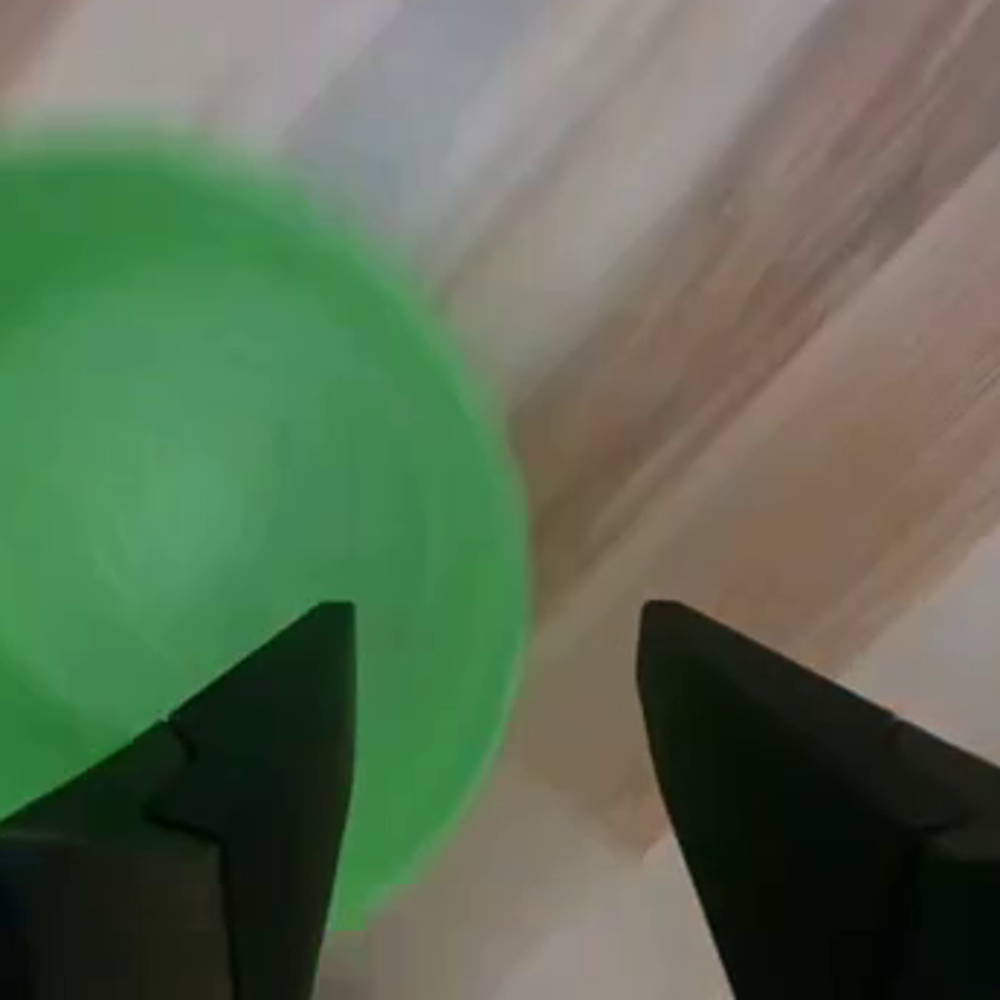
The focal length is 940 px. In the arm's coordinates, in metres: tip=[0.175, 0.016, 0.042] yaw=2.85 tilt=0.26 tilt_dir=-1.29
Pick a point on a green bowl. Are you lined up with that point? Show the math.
Green bowl: at (105, 436)
Where the gripper would land: (522, 557)
Gap right in the picture ≈ -0.071 m
Gap up in the picture ≈ 0.021 m
Picture right, in the arm's axes = (cos(yaw), sin(yaw)) = (cos(2.85), sin(2.85)) = (-0.958, 0.287)
Picture up, in the arm's axes = (-sin(yaw), cos(yaw)) = (-0.287, -0.958)
Move = gap right · picture right + gap up · picture up = -0.071 · (-0.958, 0.287) + 0.021 · (-0.287, -0.958) = (0.062, -0.040) m
New position = tip + move = (0.175, 0.016) + (0.062, -0.040) = (0.237, -0.024) m
Length of the move = √(0.062² + (-0.040)²) = 0.074 m
Lined up (within 0.02 m)? 0.074 ≥ 0.02, so no
